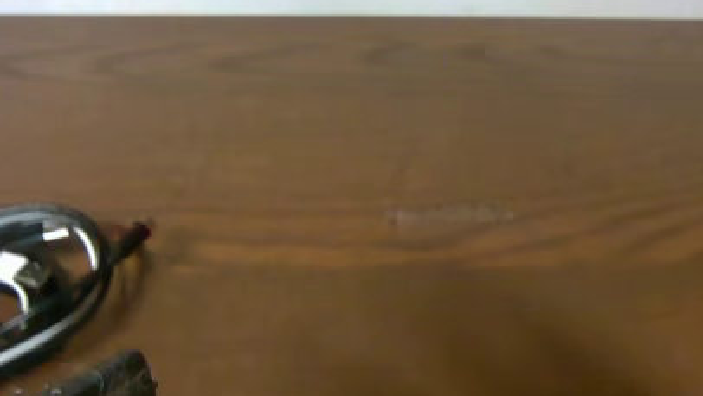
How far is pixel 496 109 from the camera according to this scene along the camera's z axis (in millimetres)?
447

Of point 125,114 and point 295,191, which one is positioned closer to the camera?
point 295,191

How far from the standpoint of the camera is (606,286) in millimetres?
306

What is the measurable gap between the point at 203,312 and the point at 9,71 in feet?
1.120

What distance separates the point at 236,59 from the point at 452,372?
359mm

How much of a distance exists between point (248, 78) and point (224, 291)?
233 millimetres

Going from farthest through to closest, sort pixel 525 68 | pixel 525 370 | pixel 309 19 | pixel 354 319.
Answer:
pixel 309 19, pixel 525 68, pixel 354 319, pixel 525 370

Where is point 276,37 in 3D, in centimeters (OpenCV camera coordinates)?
(-7.1, -15.5, 55.5)

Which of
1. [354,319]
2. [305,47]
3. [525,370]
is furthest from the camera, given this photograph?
[305,47]

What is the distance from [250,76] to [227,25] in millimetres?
109

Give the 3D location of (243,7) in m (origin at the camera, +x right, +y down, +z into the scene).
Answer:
(-0.107, -0.192, 0.584)

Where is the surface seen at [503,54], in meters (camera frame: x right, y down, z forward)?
(0.143, -0.136, 0.517)

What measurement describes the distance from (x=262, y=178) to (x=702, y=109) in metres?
0.360

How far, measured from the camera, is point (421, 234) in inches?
13.62

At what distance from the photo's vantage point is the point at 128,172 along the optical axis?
1.334 feet

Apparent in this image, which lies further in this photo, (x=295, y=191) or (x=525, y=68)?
(x=525, y=68)

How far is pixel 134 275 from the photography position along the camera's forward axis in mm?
335

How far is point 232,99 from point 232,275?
0.628 feet

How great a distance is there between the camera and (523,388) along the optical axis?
26.4cm

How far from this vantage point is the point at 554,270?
12.50 inches

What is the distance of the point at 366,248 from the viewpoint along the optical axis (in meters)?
0.340

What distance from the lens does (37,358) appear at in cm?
29.4

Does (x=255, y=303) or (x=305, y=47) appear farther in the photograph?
(x=305, y=47)
